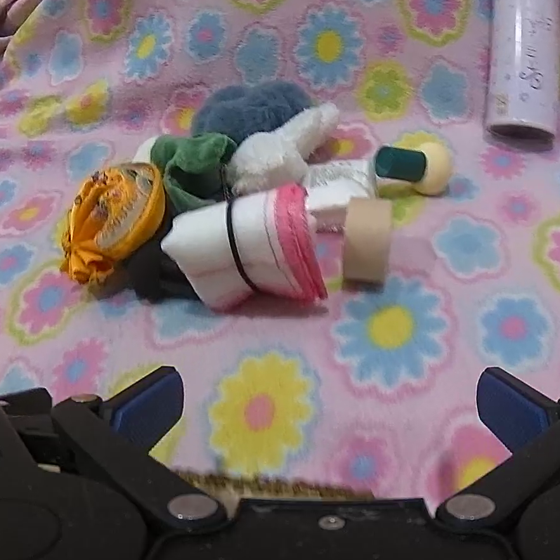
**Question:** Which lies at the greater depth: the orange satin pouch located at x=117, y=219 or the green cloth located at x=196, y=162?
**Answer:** The green cloth

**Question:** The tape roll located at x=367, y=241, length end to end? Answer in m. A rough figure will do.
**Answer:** 0.05 meters

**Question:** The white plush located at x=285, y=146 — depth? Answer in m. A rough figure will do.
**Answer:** 0.32 meters

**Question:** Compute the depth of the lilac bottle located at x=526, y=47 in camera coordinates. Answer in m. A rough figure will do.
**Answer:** 0.35 meters

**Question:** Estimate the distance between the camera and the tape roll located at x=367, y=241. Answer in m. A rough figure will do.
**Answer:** 0.26 meters

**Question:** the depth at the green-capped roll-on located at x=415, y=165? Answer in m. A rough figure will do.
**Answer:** 0.33 meters

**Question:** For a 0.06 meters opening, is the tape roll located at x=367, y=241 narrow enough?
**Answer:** Yes

